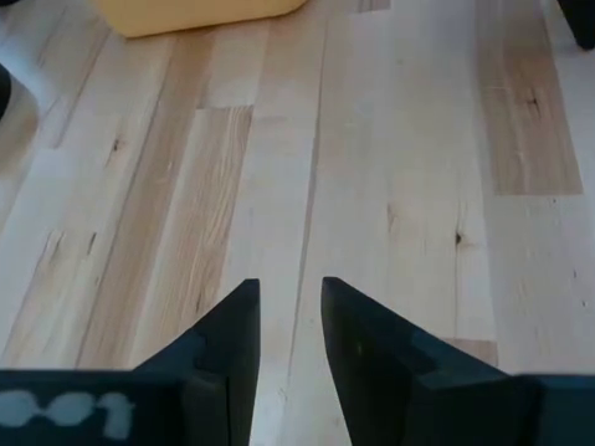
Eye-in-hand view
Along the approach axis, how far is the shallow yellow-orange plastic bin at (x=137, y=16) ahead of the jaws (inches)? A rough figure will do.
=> 10
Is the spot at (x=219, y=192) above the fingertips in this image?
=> yes
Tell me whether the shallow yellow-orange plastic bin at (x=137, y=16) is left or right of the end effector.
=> left
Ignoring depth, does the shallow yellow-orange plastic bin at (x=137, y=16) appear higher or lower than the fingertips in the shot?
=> higher
